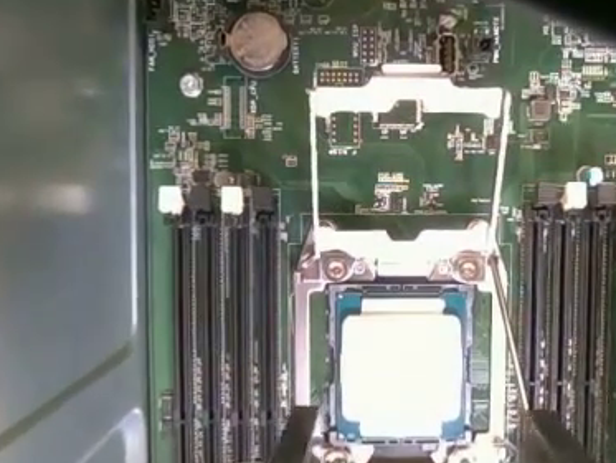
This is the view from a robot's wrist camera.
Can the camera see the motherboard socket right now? Yep
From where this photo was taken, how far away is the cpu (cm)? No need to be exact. About 23 cm
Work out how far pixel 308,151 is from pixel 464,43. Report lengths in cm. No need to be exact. About 7 cm
